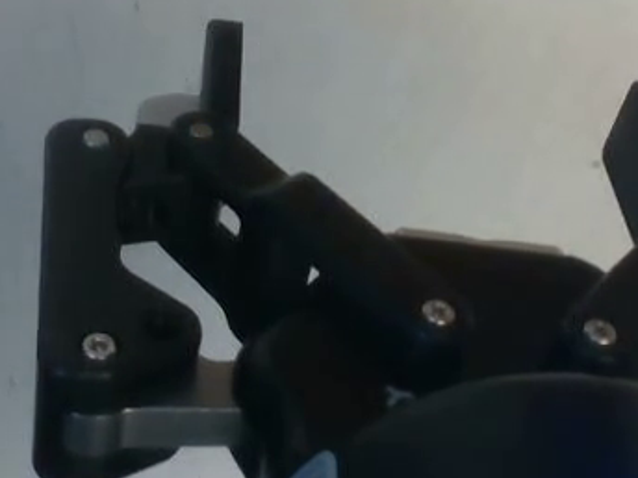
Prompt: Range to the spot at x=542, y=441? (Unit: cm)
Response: Approximately 11.4cm

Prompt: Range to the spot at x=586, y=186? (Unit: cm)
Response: Approximately 42.8cm

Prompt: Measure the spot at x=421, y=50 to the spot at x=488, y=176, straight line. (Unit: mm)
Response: Approximately 61mm

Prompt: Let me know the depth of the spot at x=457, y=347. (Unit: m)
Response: Approximately 0.135m

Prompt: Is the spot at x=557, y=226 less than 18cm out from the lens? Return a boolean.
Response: False

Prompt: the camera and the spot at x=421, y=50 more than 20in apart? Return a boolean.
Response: False

